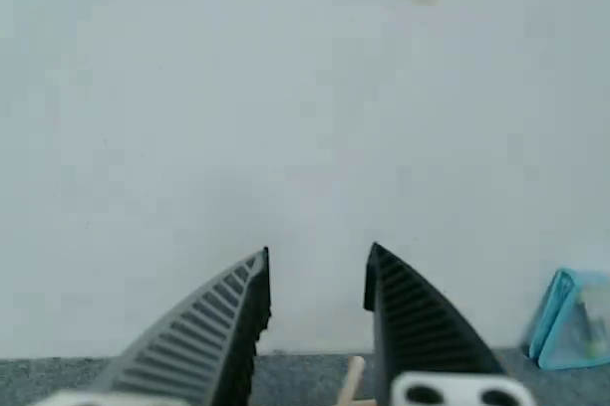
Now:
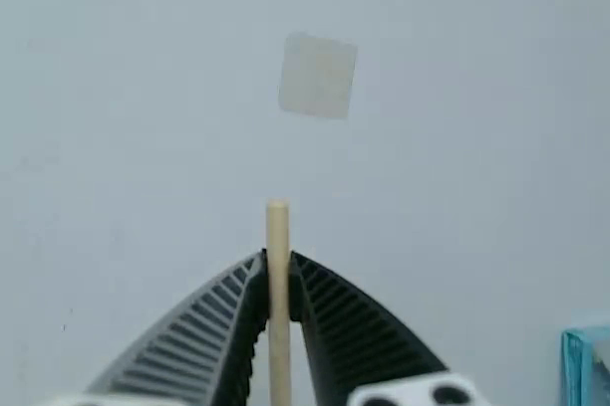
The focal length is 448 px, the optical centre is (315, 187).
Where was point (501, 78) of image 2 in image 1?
out of view
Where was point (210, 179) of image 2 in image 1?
[277, 0]
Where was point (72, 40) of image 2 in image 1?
out of view
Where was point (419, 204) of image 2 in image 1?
[494, 78]
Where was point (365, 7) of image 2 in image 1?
out of view
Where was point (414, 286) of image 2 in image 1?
[458, 162]
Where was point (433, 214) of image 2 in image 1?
[505, 92]
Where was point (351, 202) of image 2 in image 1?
[422, 61]
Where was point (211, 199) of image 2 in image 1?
[274, 24]
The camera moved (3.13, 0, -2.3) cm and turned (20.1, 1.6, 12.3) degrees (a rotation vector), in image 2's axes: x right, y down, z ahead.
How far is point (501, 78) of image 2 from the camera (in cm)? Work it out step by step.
Match in image 1: out of view, so can't triangulate
Depth: about 38.5 cm
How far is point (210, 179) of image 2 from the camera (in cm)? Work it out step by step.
Match in image 1: (277, 0)
Lens distortion: small
With the camera's turn undone = (277, 0) rotated by (-20.1, -1.6, -12.3) degrees = (247, 178)
Shift in x = 247 - 210 = 37 px
Pixels from centre = 247 - 315 = -68 px
Depth = (focal length * move right - pixels from centre * move ahead) / shift = (448 * 3.13 - (-68) * (-2.3)) / 37 = (1402.24 - 156.4) / 37 = 1245.84 / 37 = 33.7 cm
